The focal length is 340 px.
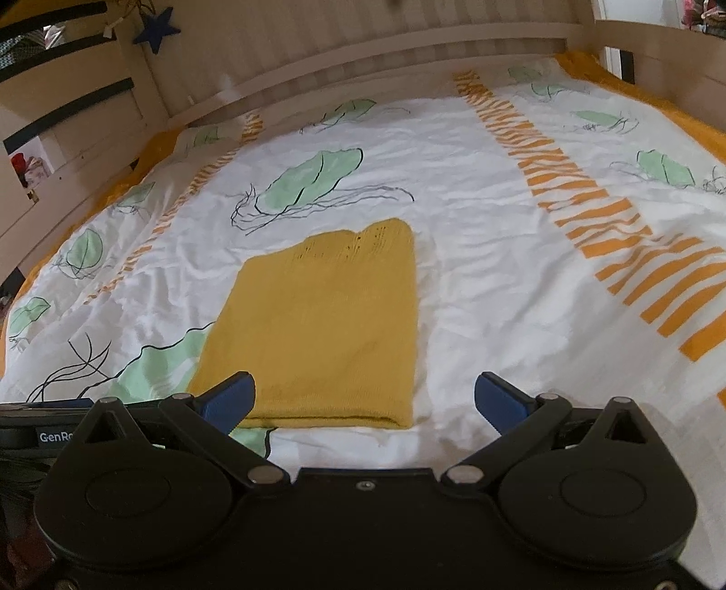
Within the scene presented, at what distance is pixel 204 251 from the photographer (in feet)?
1.644

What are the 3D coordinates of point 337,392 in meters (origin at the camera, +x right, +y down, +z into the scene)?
(-0.020, 0.062, 0.214)

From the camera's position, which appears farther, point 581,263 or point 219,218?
point 219,218

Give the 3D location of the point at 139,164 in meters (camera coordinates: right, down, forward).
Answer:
(-0.876, -0.513, 1.011)

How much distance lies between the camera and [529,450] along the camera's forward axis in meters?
0.062

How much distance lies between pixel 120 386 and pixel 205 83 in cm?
136.5

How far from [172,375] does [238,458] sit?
293mm

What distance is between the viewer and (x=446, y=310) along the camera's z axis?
0.851ft

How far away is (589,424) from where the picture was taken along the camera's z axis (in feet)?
0.237

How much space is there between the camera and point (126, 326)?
368 millimetres

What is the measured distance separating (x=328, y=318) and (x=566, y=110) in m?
0.672

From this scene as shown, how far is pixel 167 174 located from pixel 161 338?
753mm

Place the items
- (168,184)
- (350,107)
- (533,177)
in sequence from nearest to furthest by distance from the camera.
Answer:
(533,177)
(168,184)
(350,107)

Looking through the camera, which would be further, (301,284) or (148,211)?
(148,211)

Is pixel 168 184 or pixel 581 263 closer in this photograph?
pixel 581 263

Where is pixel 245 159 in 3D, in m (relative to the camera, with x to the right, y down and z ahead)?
(-0.351, -0.396, 0.871)

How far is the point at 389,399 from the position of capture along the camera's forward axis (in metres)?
0.202

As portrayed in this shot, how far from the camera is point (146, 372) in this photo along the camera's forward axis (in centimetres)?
28.5

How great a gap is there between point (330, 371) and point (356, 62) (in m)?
1.234

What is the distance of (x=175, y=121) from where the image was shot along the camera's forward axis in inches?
46.23

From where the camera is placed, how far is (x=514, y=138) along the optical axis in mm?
504

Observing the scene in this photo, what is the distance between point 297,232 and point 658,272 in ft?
1.377

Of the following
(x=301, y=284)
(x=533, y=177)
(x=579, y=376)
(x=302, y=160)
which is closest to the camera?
(x=579, y=376)
